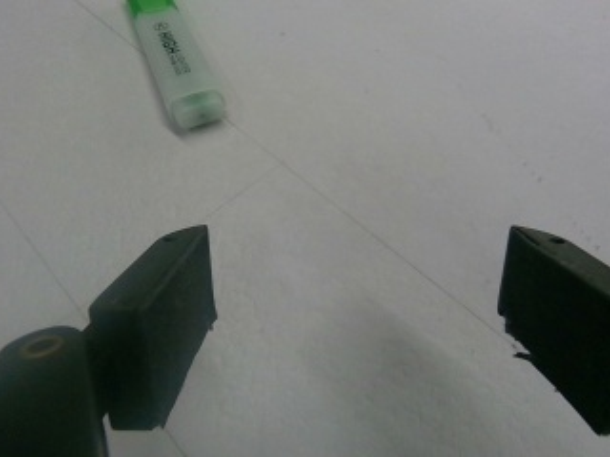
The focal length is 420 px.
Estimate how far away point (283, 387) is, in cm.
12.9
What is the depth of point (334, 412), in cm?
12.6
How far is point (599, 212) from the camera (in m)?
0.17
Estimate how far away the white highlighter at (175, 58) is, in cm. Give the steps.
Real size ≈ 2.4 cm
Edge pixels: (150, 69), (198, 50)
Size in the image = √((198 - 150)² + (69 - 50)²) = 52 px
Distance = focal length · real size / size in the image = 420 · 2.4 / 52 = 19.4 cm
